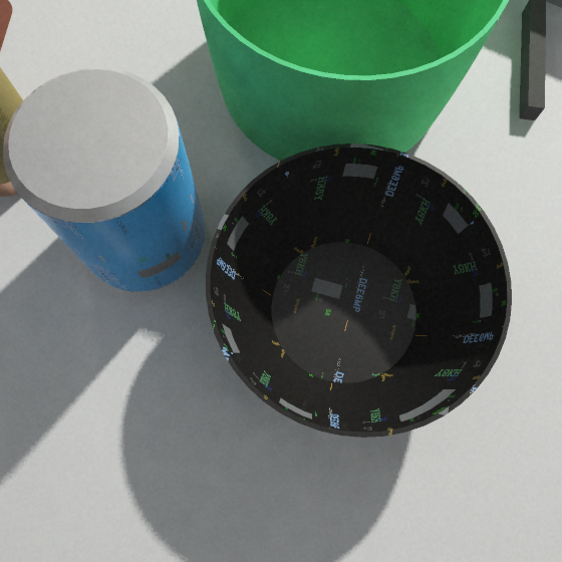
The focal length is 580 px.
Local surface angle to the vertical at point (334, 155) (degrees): 9
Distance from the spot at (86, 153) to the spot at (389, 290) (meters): 0.182
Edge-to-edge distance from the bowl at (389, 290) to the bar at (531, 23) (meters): 0.111
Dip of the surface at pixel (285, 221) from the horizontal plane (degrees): 59
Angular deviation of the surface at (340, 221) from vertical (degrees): 34
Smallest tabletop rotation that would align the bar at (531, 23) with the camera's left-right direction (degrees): 82
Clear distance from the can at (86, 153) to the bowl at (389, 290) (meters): 0.017
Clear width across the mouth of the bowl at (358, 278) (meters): 0.140
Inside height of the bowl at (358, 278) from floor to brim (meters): 0.060
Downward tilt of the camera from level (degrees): 73
